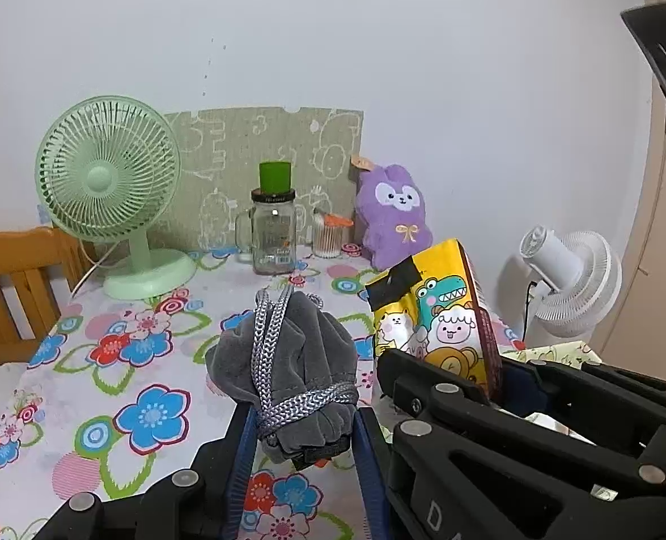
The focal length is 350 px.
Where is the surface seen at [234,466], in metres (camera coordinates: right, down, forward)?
(-0.024, 0.049, 0.075)

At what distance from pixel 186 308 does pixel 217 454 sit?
1.461 ft

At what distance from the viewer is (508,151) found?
2.464 ft

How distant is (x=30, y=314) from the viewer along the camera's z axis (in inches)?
23.10

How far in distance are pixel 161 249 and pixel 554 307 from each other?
895 millimetres

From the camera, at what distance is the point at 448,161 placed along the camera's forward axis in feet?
2.403

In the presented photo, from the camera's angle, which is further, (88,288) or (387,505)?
(88,288)

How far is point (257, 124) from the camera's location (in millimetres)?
614

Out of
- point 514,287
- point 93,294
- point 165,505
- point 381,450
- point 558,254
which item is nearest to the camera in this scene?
point 165,505

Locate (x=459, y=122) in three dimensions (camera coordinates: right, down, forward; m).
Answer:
(0.284, -0.337, 0.698)

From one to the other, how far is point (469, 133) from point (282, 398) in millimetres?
778

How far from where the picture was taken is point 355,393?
0.393ft

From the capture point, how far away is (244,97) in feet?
1.915

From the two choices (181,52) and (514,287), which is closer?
(181,52)

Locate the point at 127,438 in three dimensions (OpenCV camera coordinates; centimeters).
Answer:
(-19.9, 15.8, 26.6)

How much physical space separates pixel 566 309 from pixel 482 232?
0.944 feet

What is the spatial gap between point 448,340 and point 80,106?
48.6 centimetres

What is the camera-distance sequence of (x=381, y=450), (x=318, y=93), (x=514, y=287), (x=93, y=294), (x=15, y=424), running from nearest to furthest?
(x=381, y=450) → (x=15, y=424) → (x=93, y=294) → (x=318, y=93) → (x=514, y=287)

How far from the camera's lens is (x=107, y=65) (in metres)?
0.474

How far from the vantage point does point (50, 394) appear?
0.964 feet

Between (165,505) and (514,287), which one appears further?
(514,287)

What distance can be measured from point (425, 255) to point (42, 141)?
49.5 centimetres

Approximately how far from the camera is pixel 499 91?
68.0cm
